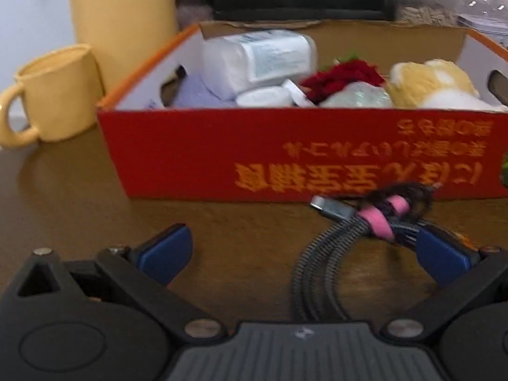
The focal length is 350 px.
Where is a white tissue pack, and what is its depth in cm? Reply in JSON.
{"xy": [259, 58], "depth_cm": 25.3}
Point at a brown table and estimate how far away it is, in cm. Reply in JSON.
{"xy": [73, 206], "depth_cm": 21.3}
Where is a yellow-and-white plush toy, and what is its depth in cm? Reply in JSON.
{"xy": [430, 85], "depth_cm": 25.3}
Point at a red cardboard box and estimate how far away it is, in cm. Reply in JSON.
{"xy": [259, 150], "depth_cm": 19.3}
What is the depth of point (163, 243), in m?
0.115
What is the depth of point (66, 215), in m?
0.204
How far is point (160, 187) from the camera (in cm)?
21.4
